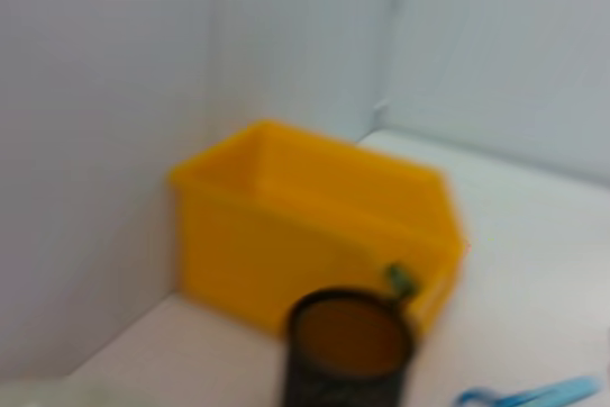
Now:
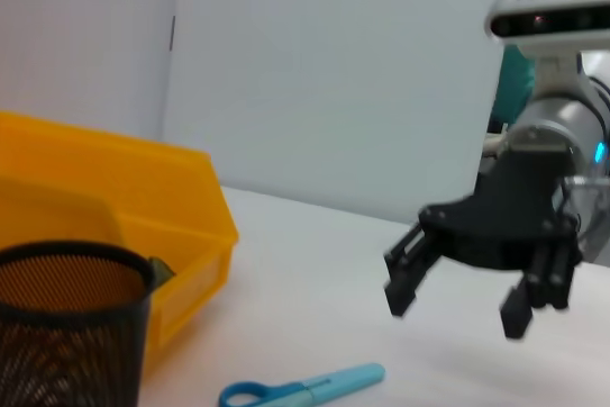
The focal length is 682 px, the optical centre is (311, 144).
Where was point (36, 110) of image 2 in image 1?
[288, 109]
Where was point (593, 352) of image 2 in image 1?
out of view
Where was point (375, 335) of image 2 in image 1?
[595, 340]
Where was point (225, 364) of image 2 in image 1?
[459, 363]
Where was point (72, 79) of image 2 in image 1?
[314, 74]
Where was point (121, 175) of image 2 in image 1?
[366, 185]
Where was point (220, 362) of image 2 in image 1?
[455, 361]
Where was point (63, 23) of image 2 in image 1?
[308, 30]
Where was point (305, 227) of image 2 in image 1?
[522, 202]
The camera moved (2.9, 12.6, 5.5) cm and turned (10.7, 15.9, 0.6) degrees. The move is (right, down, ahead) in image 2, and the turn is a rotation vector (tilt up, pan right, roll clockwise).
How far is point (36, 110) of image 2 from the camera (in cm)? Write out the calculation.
In image 1: (288, 109)
Lens distortion: small
With the camera's turn undone = (288, 109) rotated by (-10.7, -15.9, -0.6) degrees = (90, 241)
Shift in y = 241 − 110 = 131 px
Pixels from centre = 241 − 144 = 97 px
Depth = (focal length × move down − pixels from centre × move ahead) ÷ shift = (682 × 12.6 − 97 × 5.5) ÷ 131 = (8593.2 − 533.5) ÷ 131 = 8059.7 ÷ 131 = 61.5 cm
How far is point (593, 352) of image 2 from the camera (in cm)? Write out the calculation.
In image 1: out of view, so can't triangulate
Depth by eye ≈ 55.6 cm
